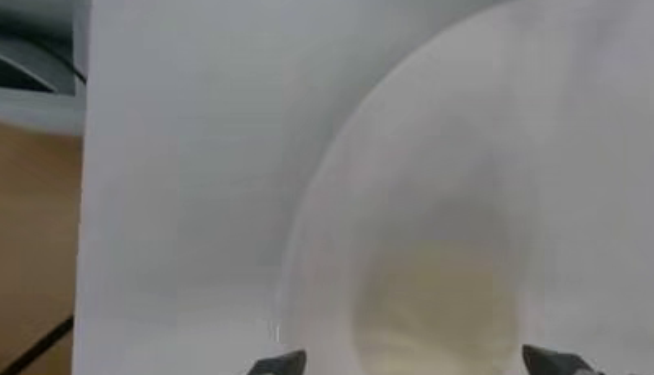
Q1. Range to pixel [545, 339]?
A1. 10.1 inches

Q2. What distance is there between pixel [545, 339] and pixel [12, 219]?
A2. 39.4 inches

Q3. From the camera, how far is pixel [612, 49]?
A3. 9.6 inches

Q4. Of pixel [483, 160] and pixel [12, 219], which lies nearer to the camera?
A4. pixel [483, 160]

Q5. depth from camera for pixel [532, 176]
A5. 10.0 inches

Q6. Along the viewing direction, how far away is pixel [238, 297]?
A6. 10.7 inches

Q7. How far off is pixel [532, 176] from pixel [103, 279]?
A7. 8.6 inches

